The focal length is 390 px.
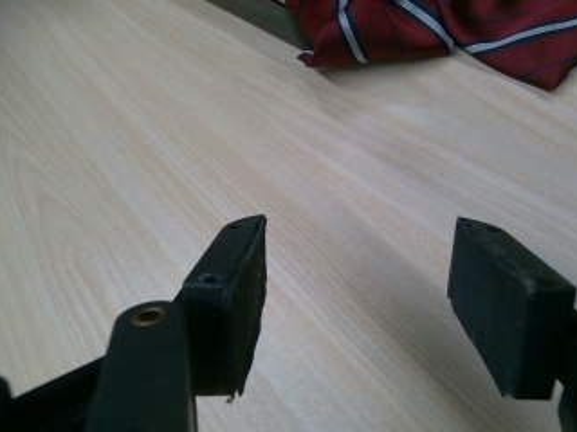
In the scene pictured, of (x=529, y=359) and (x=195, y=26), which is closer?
(x=529, y=359)

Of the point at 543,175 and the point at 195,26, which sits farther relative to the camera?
the point at 195,26

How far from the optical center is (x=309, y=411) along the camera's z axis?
0.462 feet

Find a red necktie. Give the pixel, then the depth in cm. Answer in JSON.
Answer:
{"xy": [464, 27], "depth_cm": 16.9}

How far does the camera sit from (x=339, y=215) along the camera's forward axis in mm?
166

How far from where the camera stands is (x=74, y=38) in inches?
11.67

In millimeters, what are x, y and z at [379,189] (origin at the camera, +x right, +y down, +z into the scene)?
(39, -11, 164)

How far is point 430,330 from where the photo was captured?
0.136m

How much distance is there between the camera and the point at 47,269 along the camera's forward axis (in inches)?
8.48

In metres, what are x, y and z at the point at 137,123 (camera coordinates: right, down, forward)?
(-0.087, -0.054, 0.235)

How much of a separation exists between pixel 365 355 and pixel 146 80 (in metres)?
0.206

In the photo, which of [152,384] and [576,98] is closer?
[152,384]

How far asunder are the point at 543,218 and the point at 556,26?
8.5cm

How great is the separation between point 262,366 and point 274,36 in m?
0.175

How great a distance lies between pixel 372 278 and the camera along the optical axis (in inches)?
5.95

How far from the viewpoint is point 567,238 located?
131 millimetres

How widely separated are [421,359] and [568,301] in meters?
0.080

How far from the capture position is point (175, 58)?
0.246 m
